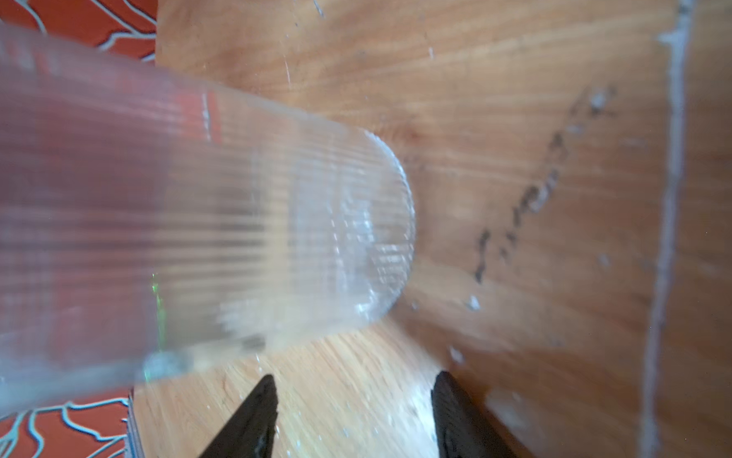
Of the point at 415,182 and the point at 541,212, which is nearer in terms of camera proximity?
the point at 541,212

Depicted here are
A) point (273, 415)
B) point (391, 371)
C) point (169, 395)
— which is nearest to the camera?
point (273, 415)

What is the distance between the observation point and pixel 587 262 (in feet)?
0.239

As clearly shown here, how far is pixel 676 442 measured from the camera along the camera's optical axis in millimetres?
63

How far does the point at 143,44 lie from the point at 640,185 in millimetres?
616

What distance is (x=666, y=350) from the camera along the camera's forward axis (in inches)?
2.50

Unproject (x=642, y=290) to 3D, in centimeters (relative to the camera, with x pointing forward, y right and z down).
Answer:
(6.6, 6.4, 1.3)

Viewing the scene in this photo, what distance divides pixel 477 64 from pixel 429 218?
0.050m

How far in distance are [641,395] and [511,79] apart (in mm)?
82

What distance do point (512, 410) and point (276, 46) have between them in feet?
0.685

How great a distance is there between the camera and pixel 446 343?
3.84 inches

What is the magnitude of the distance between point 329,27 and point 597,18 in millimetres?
113

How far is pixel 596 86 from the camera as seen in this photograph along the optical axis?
7.2 centimetres

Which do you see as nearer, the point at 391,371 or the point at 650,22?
the point at 650,22

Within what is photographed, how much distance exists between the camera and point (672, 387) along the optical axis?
63mm

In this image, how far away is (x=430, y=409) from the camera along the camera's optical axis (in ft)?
0.331

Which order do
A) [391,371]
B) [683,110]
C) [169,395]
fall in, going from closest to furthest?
[683,110], [391,371], [169,395]

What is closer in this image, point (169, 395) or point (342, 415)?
point (342, 415)

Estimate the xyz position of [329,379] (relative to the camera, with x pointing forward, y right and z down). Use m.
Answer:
(0.138, -0.018, 0.070)

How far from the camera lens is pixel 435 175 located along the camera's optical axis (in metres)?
0.101

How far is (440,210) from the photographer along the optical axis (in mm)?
100

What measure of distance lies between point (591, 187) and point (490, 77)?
43 millimetres

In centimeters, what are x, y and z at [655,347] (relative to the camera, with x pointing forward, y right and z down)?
(6.5, 6.5, 2.5)
